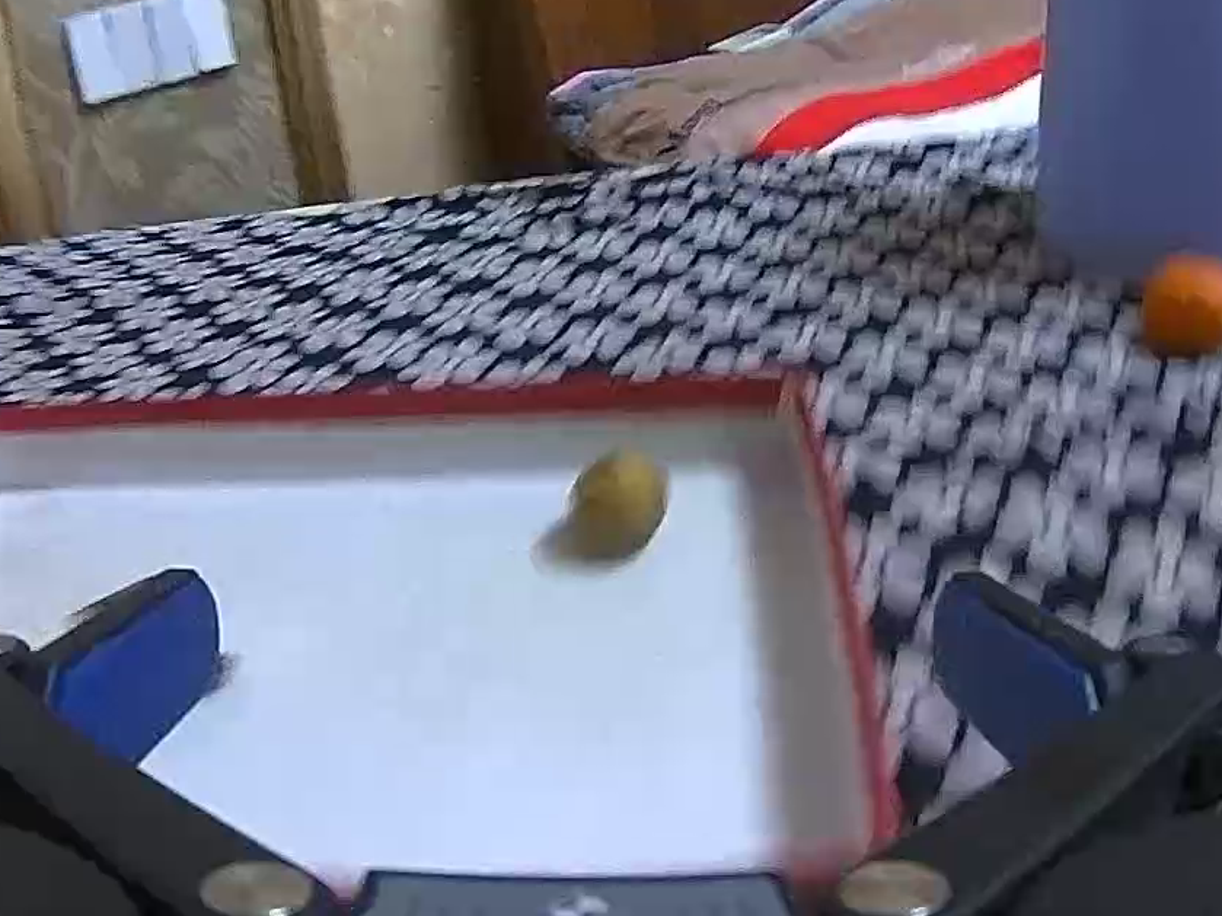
Q: Does nudging the blue jug on its right side, as the camera sees it, move it closer or farther, relative to the yellow fruit at pixel (619, 494)? Answer in JSON.
A: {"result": "closer"}
Q: With the camera turned upside down around its lens axis, which side of the blue jug would the yellow fruit at pixel (619, 494) be on, left or right? Answer in JSON.
A: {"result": "right"}
Q: Suppose the gripper picks items starting from the bottom of the frame and working up. Which of the blue jug or the yellow fruit at pixel (619, 494) does it pick second? Answer in JSON.
A: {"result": "the blue jug"}
